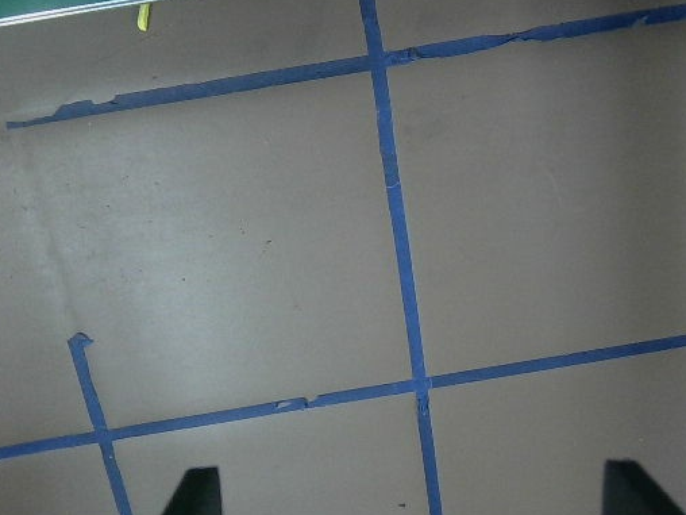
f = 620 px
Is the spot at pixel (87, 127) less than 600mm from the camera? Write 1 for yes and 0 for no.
1
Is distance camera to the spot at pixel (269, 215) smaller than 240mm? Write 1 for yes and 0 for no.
0
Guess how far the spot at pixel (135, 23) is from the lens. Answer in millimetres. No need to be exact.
~410mm
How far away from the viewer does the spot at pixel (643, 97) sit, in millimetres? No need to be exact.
~430mm
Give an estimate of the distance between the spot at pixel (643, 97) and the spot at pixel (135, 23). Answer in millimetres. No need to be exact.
~349mm
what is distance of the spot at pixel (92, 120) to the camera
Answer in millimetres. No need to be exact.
~427mm
